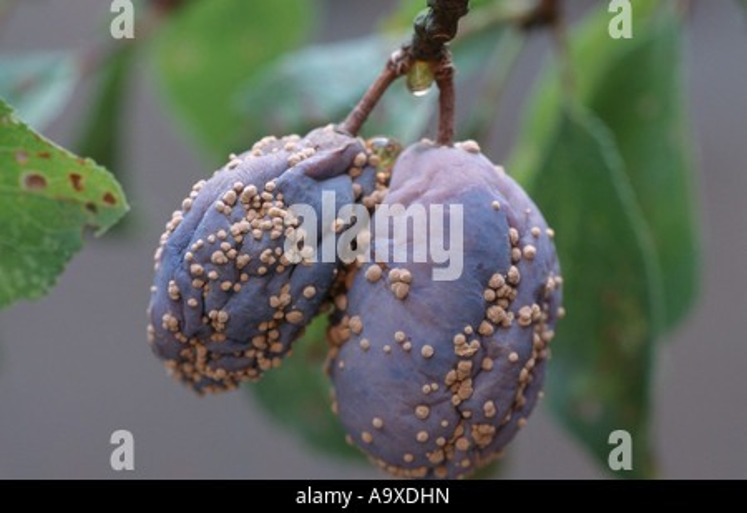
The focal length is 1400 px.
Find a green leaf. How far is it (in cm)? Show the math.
Location: (598, 289)
Edge pixels: (578, 110), (621, 475)
Apparent span = sqrt((621 - 578)**2 + (475 - 110)**2) = 368 px
Actual span ~ 5.5 cm
Distance = focal length * actual span / apparent span = 1400 * 5.5 / 368 = 20.9 cm
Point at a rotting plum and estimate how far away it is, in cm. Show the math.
Location: (447, 331)
Edge pixels: (410, 473), (477, 145)
Apparent span = sqrt((477 - 410)**2 + (473 - 145)**2) = 335 px
Actual span ~ 4.0 cm
Distance = focal length * actual span / apparent span = 1400 * 4.0 / 335 = 16.7 cm
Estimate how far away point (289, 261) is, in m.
0.164
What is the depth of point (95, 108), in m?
0.280
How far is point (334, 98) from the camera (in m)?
0.219
